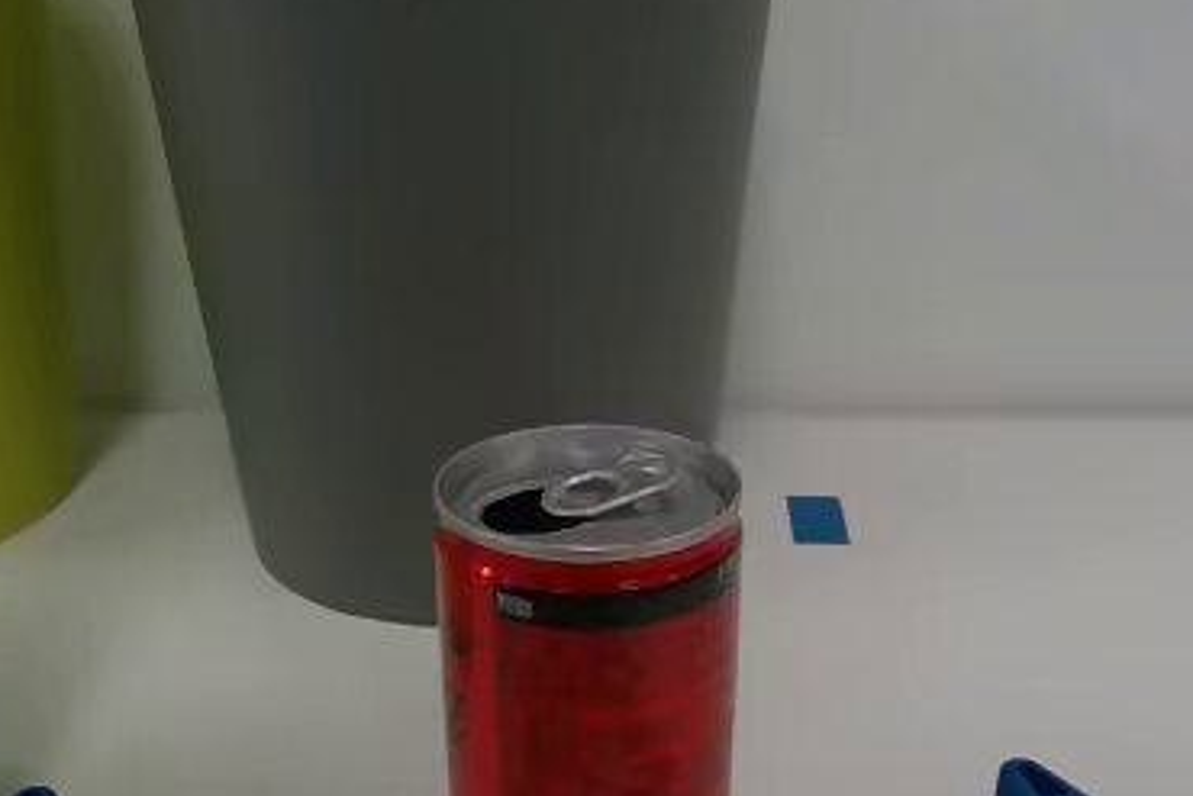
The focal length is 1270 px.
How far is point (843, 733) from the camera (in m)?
0.325
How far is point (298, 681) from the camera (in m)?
0.353
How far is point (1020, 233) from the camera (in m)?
0.508
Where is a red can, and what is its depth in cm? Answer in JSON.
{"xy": [591, 623], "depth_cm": 19.6}
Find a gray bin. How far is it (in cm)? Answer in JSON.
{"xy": [423, 114], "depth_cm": 30.8}
